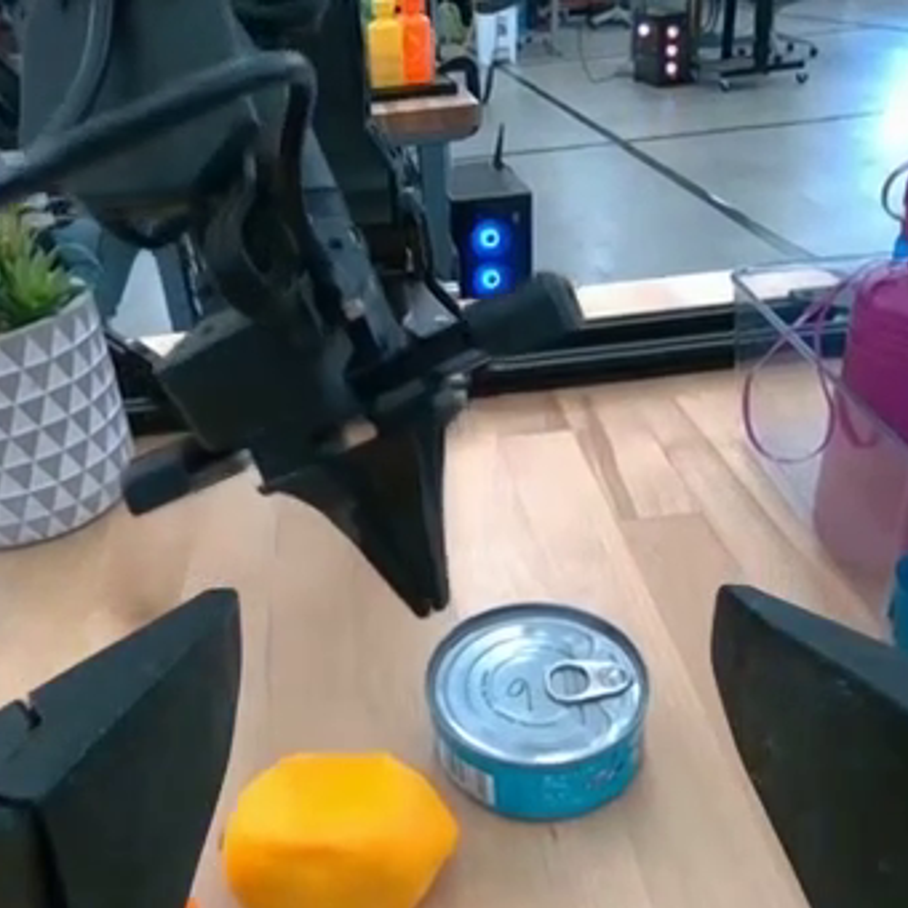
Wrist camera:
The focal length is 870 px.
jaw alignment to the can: 4.1 cm to the right; 14.1 cm down
